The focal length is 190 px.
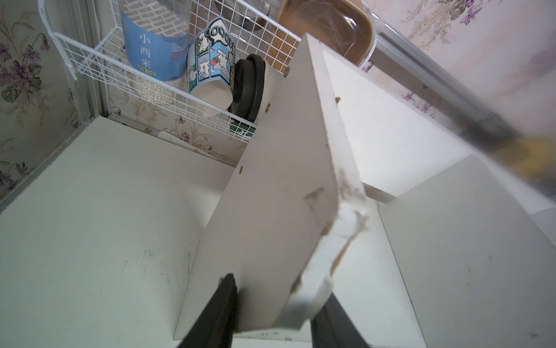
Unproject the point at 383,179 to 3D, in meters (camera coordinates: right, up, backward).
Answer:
(0.120, -0.008, -0.215)

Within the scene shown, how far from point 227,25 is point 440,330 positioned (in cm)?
36.7

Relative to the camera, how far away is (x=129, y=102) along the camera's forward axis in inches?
17.51

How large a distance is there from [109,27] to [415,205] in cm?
55.2

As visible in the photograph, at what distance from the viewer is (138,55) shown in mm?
194

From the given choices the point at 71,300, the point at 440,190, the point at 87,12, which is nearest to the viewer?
the point at 440,190

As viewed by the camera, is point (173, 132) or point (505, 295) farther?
point (173, 132)

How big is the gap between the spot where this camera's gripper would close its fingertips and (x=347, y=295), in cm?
11.1

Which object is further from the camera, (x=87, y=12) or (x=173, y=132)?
(x=173, y=132)

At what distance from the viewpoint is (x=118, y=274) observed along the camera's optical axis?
29.4 cm

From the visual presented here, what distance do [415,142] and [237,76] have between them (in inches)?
8.15

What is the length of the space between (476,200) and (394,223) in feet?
0.25

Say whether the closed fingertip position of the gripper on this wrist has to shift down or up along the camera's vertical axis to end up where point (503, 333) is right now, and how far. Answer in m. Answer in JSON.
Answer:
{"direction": "down", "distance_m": 0.060}

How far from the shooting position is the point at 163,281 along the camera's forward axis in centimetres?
31.4

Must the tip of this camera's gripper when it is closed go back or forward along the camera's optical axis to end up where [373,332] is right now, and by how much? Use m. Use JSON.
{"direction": "forward", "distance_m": 0.068}

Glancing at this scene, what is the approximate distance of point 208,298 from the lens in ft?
0.46

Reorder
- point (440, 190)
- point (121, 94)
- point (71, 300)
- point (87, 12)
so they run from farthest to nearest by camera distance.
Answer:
point (121, 94) > point (87, 12) > point (71, 300) > point (440, 190)

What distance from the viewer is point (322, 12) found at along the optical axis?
0.22m

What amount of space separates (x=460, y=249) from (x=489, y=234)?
2.4 cm

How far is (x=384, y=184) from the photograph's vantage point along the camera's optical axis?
22.0 centimetres

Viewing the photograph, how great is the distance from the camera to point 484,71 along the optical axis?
377 mm

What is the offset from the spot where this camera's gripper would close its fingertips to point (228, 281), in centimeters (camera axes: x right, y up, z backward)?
(-2.1, 0.5, 0.9)

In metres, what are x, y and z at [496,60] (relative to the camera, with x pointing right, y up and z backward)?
(0.416, 0.195, -0.364)

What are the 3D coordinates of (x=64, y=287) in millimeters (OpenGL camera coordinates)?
(-285, -146, -262)

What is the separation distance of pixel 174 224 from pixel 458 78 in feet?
2.04

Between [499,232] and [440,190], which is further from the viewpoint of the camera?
[440,190]

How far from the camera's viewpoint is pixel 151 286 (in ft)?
1.00
